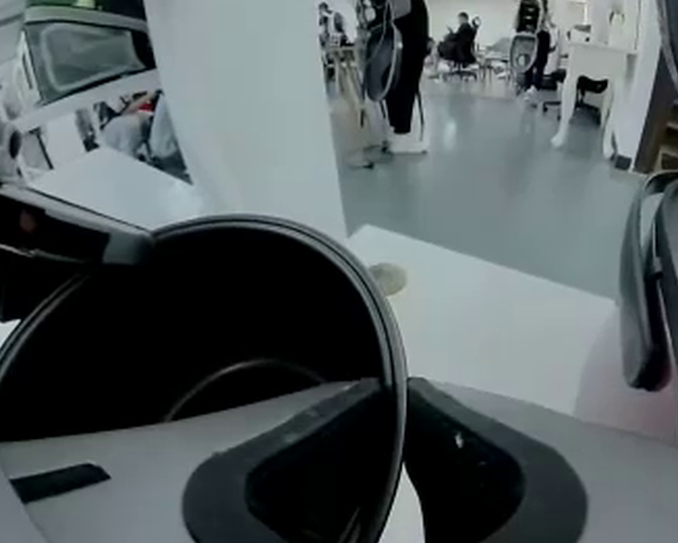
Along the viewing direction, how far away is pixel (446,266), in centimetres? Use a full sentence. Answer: The distance between the lens and pixel (446,266) is 36.8 cm.
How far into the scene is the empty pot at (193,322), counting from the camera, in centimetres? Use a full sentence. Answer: The range from the camera to the empty pot at (193,322) is 18.0 cm.
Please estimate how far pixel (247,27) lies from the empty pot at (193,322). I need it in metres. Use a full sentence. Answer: Going straight from pixel (247,27) to the empty pot at (193,322) covers 0.496 m.
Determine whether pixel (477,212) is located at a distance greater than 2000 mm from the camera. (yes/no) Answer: no
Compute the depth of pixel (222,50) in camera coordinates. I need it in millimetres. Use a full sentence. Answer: Looking through the camera, pixel (222,50) is about 425 mm away.
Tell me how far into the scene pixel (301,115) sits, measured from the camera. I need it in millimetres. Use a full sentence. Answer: The distance from the camera to pixel (301,115) is 575 mm.
